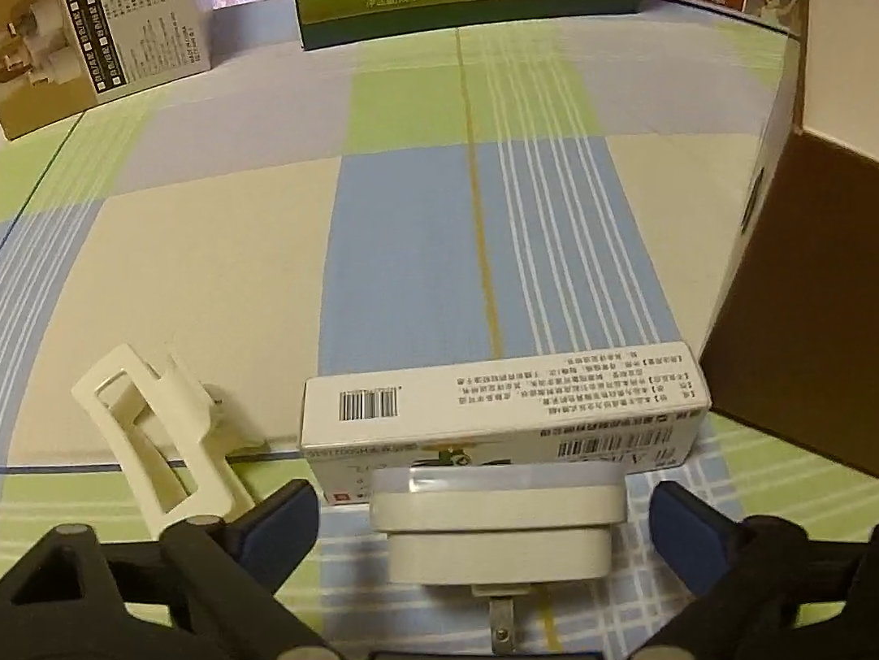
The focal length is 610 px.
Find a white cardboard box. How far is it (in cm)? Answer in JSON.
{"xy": [632, 405], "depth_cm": 17.7}
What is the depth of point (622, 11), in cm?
43.7
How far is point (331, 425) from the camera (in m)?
0.175
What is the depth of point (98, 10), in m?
0.308
